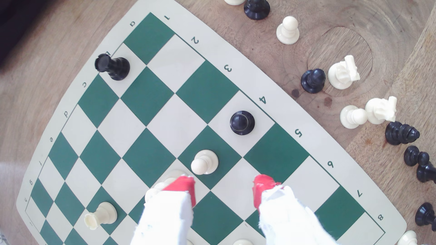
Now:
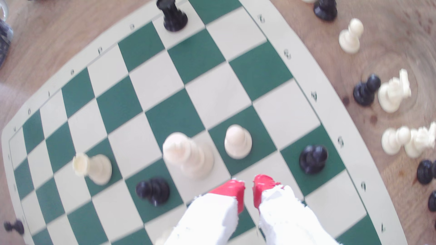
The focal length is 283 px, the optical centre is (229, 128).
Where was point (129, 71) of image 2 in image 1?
[97, 126]
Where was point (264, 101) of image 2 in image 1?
[218, 119]
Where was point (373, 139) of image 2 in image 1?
[331, 119]
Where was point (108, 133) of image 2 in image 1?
[101, 183]
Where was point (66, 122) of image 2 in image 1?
[64, 183]
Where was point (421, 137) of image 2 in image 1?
[381, 109]
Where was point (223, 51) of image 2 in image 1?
[168, 85]
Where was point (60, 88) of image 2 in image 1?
[47, 156]
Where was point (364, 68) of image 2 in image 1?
[309, 54]
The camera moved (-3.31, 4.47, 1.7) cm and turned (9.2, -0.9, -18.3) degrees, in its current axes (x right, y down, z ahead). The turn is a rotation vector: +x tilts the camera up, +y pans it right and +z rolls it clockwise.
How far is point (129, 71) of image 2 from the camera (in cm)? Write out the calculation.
Match in image 1: (97, 126)
Lens distortion: too large to triangulate
Depth: about 21.7 cm
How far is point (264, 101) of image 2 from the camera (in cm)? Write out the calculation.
Match in image 1: (218, 119)
Lens distortion: small
Without the rotation = (218, 119) rotated by (-9.2, 0.9, 18.3) degrees = (218, 162)
Shift in y = 162 - 101 = 61 px
Pixels from centre = 162 - 128 = 34 px
Depth = (focal length * move down - pixels from centre * move ahead) / shift = (283 * 4.47 - 34 * 1.7) / 61 = (1265.01 - 57.8) / 61 = 1207.21 / 61 = 19.8 cm
